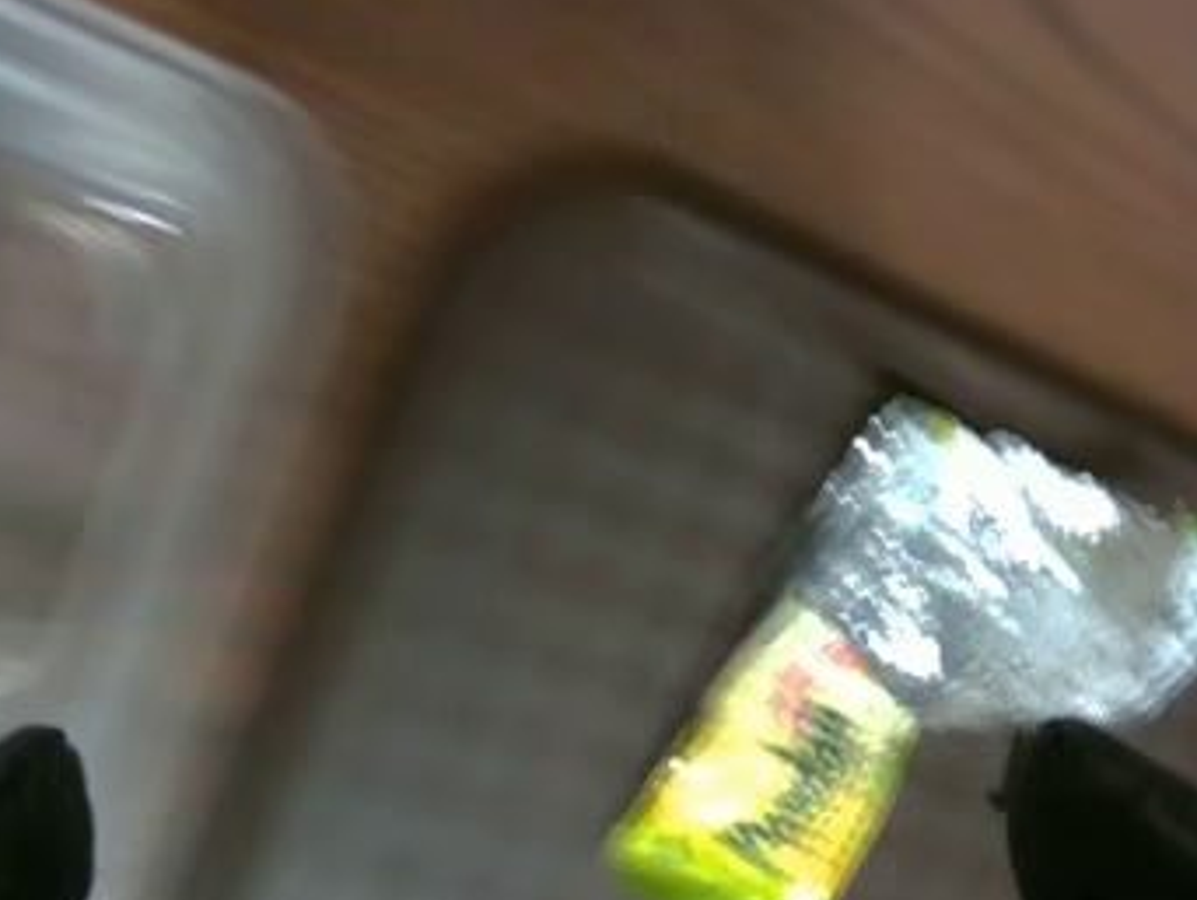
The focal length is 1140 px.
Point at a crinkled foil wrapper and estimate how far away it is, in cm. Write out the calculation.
Position in the image: (1034, 600)
Opposite edges: (965, 726), (1080, 478)
Span in pixels = √((1080 − 965)² + (726 − 478)²) = 273 px
Actual span ≈ 7.0 cm
Depth = focal length × actual span / span in pixels = 1140 × 7.0 / 273 = 29.2 cm
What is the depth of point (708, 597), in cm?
26.4
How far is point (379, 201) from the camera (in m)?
0.24
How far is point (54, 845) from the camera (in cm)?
8.9
